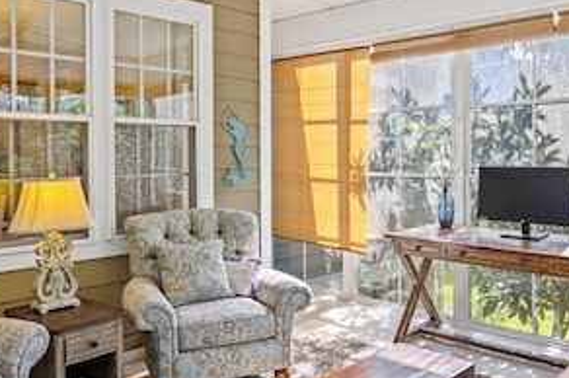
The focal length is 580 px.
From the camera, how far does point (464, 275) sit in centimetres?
447

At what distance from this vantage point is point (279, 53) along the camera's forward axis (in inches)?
221

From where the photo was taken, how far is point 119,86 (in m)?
3.73

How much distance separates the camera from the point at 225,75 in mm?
4337

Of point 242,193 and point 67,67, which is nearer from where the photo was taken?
point 67,67

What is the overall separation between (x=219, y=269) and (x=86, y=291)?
0.84 metres

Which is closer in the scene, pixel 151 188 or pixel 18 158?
pixel 18 158

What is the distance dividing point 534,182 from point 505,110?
692 mm

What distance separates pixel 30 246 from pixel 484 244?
2.73 metres

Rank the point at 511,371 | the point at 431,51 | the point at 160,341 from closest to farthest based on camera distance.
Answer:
the point at 160,341 → the point at 511,371 → the point at 431,51

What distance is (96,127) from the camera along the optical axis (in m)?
3.58

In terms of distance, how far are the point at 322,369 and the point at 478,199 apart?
1585 mm

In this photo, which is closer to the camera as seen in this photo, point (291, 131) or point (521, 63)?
point (521, 63)

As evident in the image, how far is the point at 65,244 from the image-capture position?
122 inches

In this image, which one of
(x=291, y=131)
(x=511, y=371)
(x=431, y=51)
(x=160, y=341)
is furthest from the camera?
(x=291, y=131)

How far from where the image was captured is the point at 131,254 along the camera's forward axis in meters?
3.58

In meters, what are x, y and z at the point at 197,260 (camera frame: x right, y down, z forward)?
(-0.52, 0.42, 3.48)

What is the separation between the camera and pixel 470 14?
13.8 ft

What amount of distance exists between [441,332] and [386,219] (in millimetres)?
1078

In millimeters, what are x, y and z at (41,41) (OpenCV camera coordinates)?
(-1437, -876, 3363)

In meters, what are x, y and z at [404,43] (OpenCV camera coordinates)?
(0.97, -1.18, 4.61)

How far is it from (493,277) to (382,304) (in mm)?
1072

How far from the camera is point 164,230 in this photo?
3.68 m
